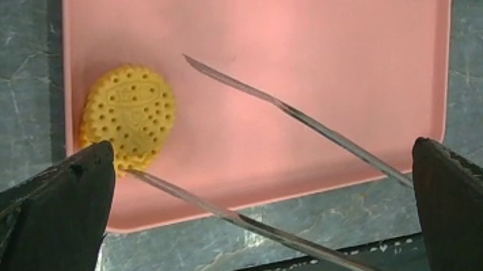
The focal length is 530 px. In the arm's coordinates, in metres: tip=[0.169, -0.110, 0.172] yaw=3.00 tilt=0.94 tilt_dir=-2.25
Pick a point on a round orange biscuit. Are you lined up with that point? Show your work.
Round orange biscuit: pixel (129, 111)
Spot straight below the gripper: (100, 103)
Offset right in the image ≈ 0.015 m
Offset up in the image ≈ -0.006 m
Image right, in the arm's axes = (cos(yaw), sin(yaw)) = (cos(3.00), sin(3.00)) = (-0.990, 0.141)
Image up, in the arm's axes = (-sin(yaw), cos(yaw)) = (-0.141, -0.990)
Move = offset right × image right + offset up × image up = 0.015 × (-0.990, 0.141) + (-0.006) × (-0.141, -0.990) = (-0.014, 0.008) m
Target = tip + move = (0.169, -0.110) + (-0.014, 0.008) = (0.155, -0.102) m
Length of the move = √((-0.014)² + 0.008²) = 0.016 m
Lined up (within 0.02 m)? 0.016 < 0.02, so yes
